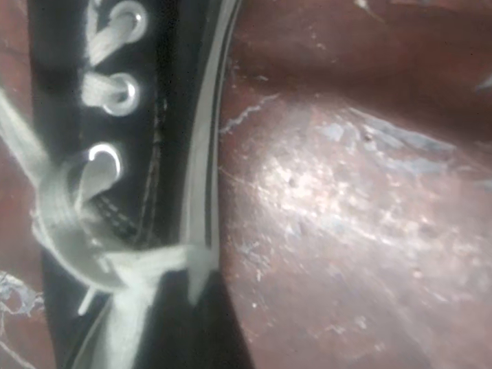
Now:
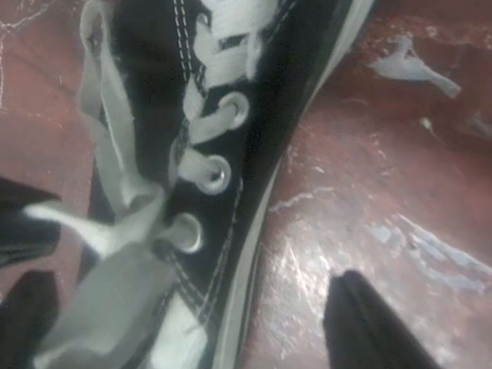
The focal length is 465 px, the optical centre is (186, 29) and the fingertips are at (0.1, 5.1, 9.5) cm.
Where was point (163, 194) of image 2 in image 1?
[77, 130]
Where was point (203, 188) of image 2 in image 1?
[111, 111]
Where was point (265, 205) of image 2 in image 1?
[208, 125]
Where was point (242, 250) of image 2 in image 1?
[187, 174]
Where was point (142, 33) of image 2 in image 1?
out of view
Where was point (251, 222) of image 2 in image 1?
[190, 143]
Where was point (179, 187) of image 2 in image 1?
[87, 116]
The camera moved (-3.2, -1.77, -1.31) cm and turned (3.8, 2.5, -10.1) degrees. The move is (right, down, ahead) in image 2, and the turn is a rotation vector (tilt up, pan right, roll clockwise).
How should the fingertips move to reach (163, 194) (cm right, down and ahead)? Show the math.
In image 1: (77, 130)
Lens distortion: small
Corrected for the turn = (77, 130) rotated by (-3.8, -2.5, 10.1) degrees = (34, 141)
Parallax in x = 34 - 163 = -129 px
Pixels from centre = 34 - 186 = -152 px
Depth = (focal length · move right - pixels from centre · move ahead) / parallax = (465 · (-3.2) - (-152) · (-1.31)) / (-129) = (-1488 - 199.12) / (-129) = -1687.12 / (-129) = 13.1 cm
Right of the camera ≈ -0.7 cm
Down from the camera ≈ 4.3 cm
Offset = (right, down, depth) - fingertips = (-0.7, 4.3, 13.1) - (0.1, 5.1, 9.5) = (-0.8, -0.8, 3.6) cm
Would closing now pinch that exact spot? no
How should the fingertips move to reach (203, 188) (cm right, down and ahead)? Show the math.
In image 1: (111, 111)
Lens distortion: small
Corrected for the turn = (111, 111) rotated by (-3.8, -2.5, 10.1) degrees = (73, 127)
Parallax in x = 73 - 203 = -130 px
Pixels from centre = 73 - 186 = -113 px
Depth = (focal length · move right - pixels from centre · move ahead) / parallax = (465 · (-3.2) - (-113) · (-1.31)) / (-130) = (-1488 - 148.03) / (-130) = -1636.03 / (-130) = 12.6 cm
Right of the camera ≈ 0.4 cm
Down from the camera ≈ 4.0 cm
Offset = (right, down, depth) - fingertips = (0.4, 4.0, 12.6) - (0.1, 5.1, 9.5) = (0.3, -1.1, 3.1) cm
Would closing now pinch that exact spot? no
